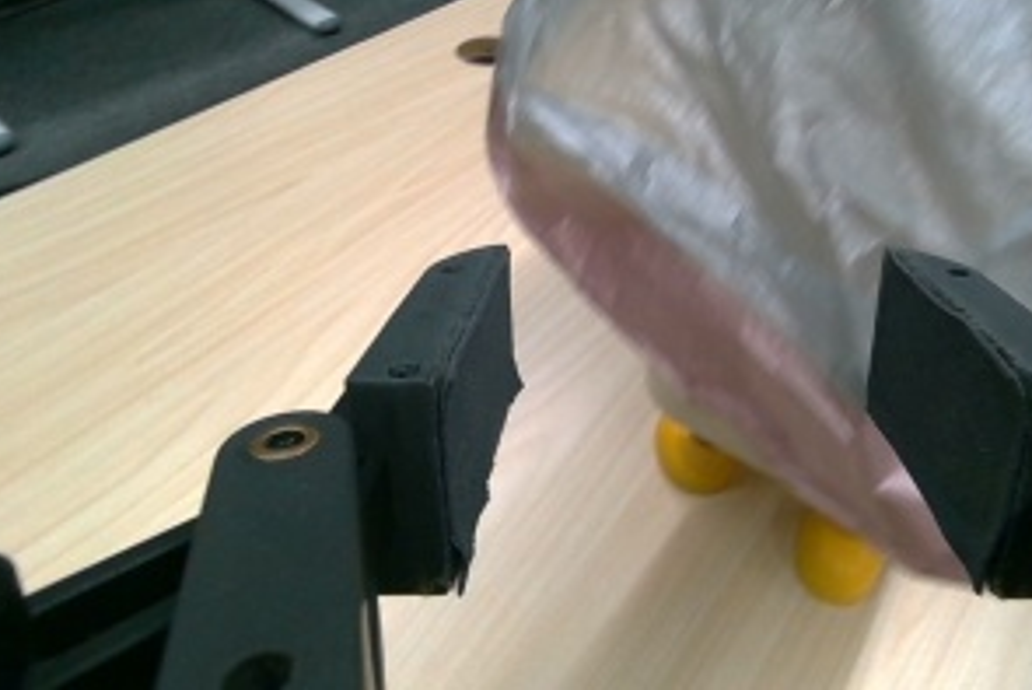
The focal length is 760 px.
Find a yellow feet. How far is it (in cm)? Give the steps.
Location: (837, 562)
Opposite edges: (800, 545), (873, 586)
Apparent size = sqrt((873 - 800)^2 + (586 - 545)^2) = 84 px
Actual size: about 3.3 cm
Depth = focal length * actual size / apparent size = 760 * 3.3 / 84 = 29.9 cm
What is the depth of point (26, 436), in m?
0.339
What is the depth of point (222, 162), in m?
0.490
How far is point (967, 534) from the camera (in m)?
0.082
